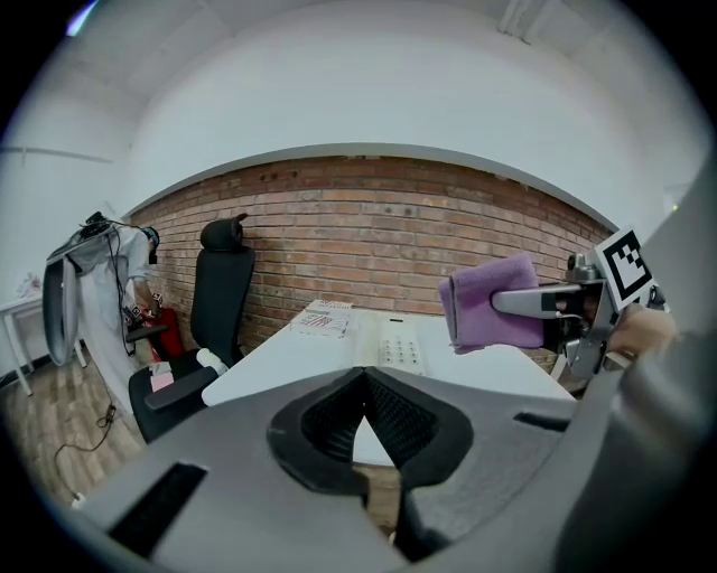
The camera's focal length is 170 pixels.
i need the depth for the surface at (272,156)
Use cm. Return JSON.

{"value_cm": 59.9}

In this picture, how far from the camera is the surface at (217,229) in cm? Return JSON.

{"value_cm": 60.1}

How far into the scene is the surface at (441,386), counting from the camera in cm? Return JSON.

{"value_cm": 7.1}

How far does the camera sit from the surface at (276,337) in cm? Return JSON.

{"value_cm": 46.2}

